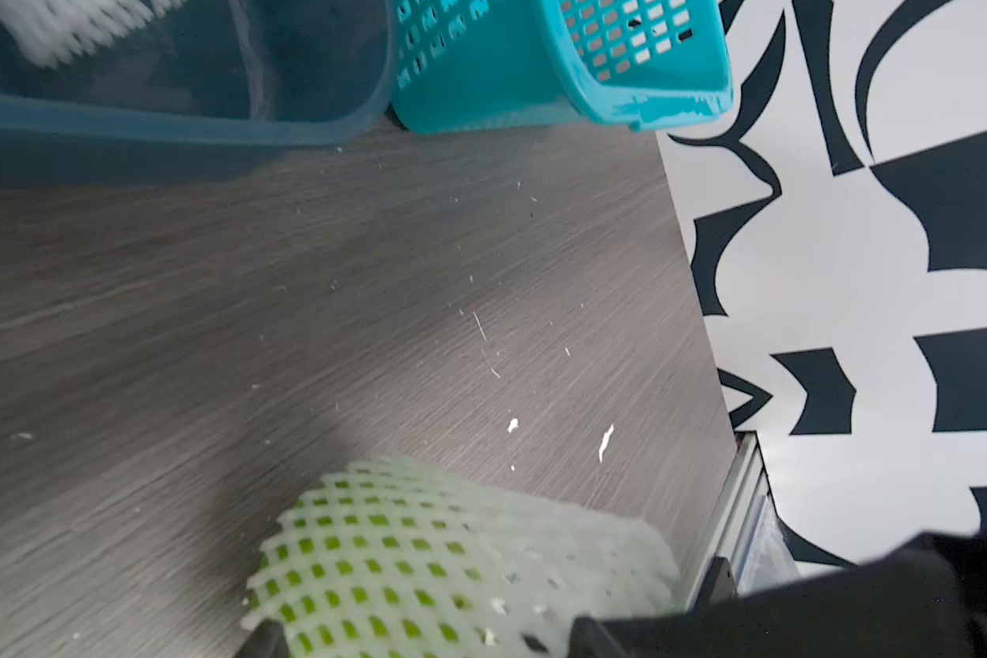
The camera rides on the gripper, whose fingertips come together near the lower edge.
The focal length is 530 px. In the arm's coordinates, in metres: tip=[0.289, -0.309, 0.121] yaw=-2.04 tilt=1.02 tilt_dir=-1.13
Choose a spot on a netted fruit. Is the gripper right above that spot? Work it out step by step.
Netted fruit: pixel (386, 584)
Where the gripper would land: (185, 590)
Offset right in the picture ≈ 0.020 m
Offset up in the picture ≈ 0.005 m
Picture right, in the arm's axes = (cos(yaw), sin(yaw)) = (cos(-2.04), sin(-2.04)) = (-0.452, -0.892)
Picture up, in the arm's axes = (-sin(yaw), cos(yaw)) = (0.892, -0.452)
Move = offset right × picture right + offset up × picture up = 0.020 × (-0.452, -0.892) + 0.005 × (0.892, -0.452) = (-0.005, -0.020) m
New position = tip + move = (0.289, -0.309) + (-0.005, -0.020) = (0.284, -0.329) m
Distance to move = √((-0.005)² + (-0.020)²) = 0.021 m
Lined up (within 0.02 m)? 0.021 ≥ 0.02, so no
